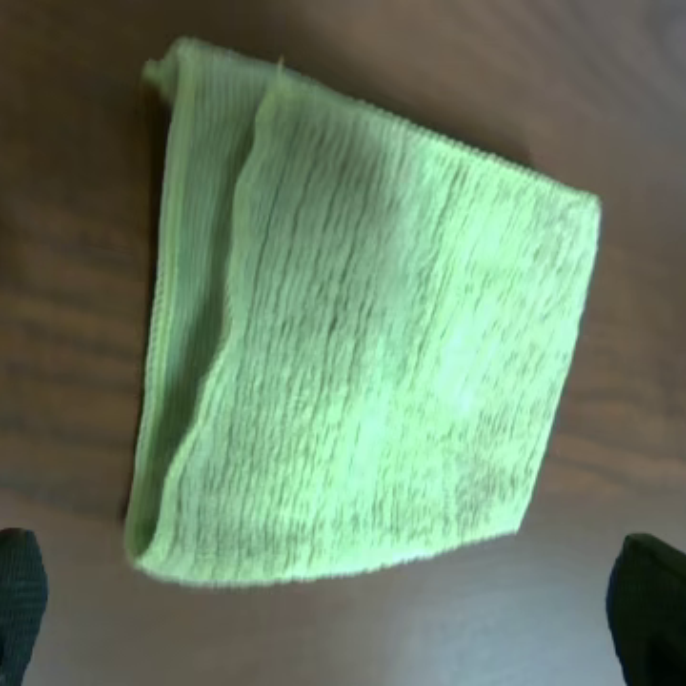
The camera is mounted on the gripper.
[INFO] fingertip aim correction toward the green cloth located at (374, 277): right 16 mm, up 13 mm
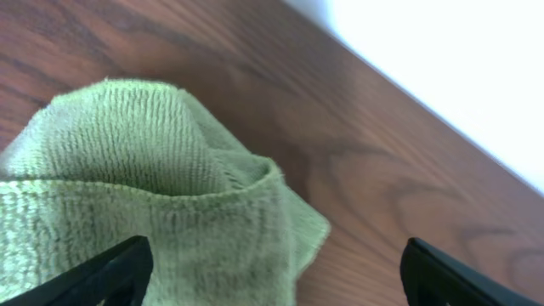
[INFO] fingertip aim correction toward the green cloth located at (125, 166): left 53 mm, up 24 mm
